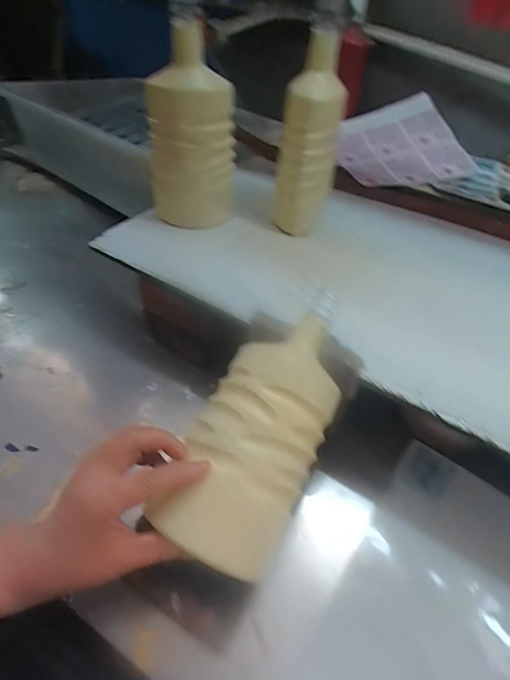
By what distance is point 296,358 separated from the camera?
0.35 meters

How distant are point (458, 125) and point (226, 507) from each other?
0.82m

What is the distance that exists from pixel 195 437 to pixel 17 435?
260 millimetres

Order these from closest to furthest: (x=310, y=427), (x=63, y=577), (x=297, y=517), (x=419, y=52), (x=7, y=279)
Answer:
1. (x=63, y=577)
2. (x=310, y=427)
3. (x=297, y=517)
4. (x=7, y=279)
5. (x=419, y=52)

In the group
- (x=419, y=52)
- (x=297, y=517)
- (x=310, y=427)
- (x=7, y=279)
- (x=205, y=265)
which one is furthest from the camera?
(x=419, y=52)

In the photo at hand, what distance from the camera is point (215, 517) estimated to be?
29.6 centimetres

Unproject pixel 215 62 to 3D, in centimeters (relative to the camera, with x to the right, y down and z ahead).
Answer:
(-7.6, -53.7, 76.9)

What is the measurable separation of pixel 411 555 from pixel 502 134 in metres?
0.76

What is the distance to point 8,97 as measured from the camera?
0.59 m

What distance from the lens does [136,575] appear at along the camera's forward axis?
364 mm

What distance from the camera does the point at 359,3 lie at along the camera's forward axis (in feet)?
2.21

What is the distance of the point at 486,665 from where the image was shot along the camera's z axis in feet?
1.18

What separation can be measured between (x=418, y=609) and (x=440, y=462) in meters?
0.15

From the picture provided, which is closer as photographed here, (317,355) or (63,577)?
(63,577)

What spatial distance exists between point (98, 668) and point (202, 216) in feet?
1.74

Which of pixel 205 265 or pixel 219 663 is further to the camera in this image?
pixel 205 265

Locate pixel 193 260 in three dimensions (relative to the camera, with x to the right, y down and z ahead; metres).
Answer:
(-0.087, -0.113, 0.559)

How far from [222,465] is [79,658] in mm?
202

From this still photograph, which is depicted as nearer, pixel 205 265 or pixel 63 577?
pixel 63 577

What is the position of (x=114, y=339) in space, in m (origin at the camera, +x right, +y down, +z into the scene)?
(-0.201, 0.000, 0.566)

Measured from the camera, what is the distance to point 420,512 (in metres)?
0.42

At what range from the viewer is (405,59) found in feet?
2.31

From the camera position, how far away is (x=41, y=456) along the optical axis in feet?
1.44
